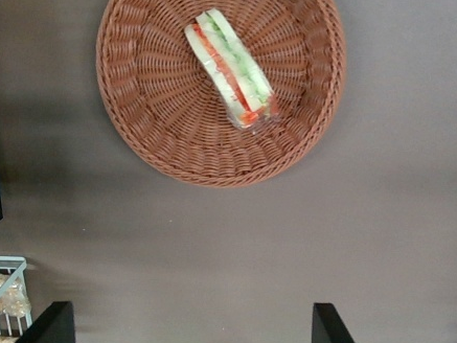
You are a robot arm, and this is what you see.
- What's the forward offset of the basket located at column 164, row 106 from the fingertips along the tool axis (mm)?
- around 391 mm
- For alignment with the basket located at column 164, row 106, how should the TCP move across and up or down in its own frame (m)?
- 0.067 m left / 0.085 m up
